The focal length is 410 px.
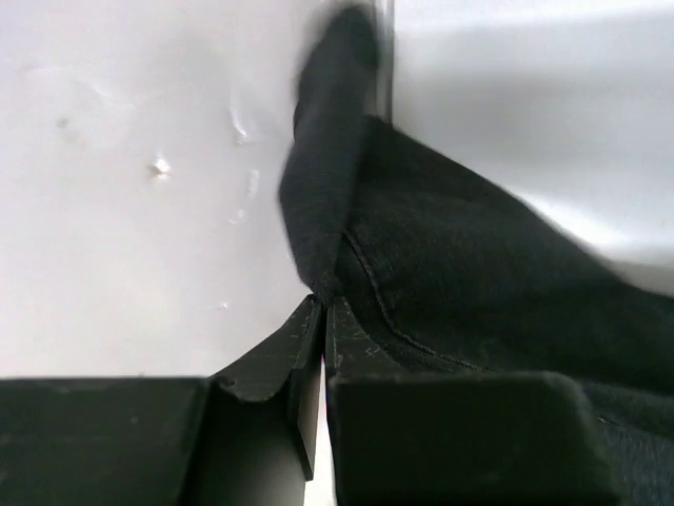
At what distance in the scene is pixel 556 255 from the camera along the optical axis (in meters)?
0.238

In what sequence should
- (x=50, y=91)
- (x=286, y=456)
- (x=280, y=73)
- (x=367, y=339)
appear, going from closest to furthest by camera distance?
(x=286, y=456)
(x=367, y=339)
(x=50, y=91)
(x=280, y=73)

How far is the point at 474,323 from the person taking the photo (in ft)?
0.719

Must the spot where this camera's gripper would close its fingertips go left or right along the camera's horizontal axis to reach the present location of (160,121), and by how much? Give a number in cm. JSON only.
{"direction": "left", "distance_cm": 9.3}

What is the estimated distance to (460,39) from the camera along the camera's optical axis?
0.261 metres

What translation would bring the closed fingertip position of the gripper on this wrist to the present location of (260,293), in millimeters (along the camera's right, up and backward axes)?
(-56, -11, -170)

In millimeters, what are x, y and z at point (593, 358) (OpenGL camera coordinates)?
(138, -54, -222)

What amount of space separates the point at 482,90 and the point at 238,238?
190mm

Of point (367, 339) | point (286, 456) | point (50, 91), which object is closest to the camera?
point (286, 456)

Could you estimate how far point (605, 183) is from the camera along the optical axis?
0.240m

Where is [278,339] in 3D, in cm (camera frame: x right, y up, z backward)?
(-1.5, -2.0, -10.0)

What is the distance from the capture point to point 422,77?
28.5 centimetres

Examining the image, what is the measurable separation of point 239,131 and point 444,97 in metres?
0.141

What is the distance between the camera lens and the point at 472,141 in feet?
0.924

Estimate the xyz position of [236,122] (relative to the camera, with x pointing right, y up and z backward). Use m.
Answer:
(-0.066, 0.087, -0.262)

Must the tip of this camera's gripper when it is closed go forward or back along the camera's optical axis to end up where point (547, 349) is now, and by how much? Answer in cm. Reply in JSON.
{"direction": "forward", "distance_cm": 7.2}

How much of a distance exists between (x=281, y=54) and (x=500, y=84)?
14.4cm

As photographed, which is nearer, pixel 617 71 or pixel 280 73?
pixel 617 71

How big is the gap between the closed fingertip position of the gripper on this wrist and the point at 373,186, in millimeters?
108

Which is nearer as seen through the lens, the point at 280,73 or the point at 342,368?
the point at 342,368

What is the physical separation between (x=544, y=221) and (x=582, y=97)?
7.4 centimetres

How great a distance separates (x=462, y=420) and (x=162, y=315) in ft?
0.844

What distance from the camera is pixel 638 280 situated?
24.5 cm

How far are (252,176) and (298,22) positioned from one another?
108 mm

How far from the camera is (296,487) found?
8.1 cm

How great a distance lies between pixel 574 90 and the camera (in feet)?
0.762

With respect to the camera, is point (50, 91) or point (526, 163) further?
point (526, 163)
